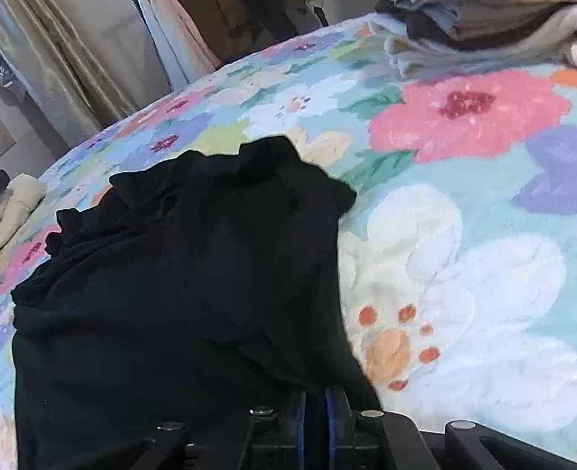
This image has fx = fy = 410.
> depth from camera for the surface at (328, 317)
A) 18.6 cm B) 11.4 cm
A) 18.6 cm
> Going by depth from the camera, is the surface at (341, 372) the nearer one relative to the surface at (403, 35)?
A) Yes B) No
A) Yes
> Tell me whether the surface at (0, 50) is closer to the camera than the surface at (322, 174).
A) No B) Yes
A) No
> Does the surface at (298, 367) lie beyond 12 cm of the camera?
A) Yes B) No
A) Yes
> distance from camera to the surface at (407, 254)?
A) 20.4 cm B) 30.6 cm
A) 20.4 cm
> How far does the surface at (328, 317) sit from the surface at (341, 372)?
A) 11.0 cm B) 3.5 cm C) 2.0 cm D) 6.2 cm
B) 3.5 cm
> How much distance lies between the surface at (0, 50) and the surface at (407, 254), point to point?
A) 78.7 cm B) 168.3 cm C) 36.8 cm D) 17.2 cm
B) 168.3 cm
> Calculate the distance from the surface at (403, 35) to the surface at (298, 367).
A) 17.1 cm B) 35.7 cm
B) 35.7 cm
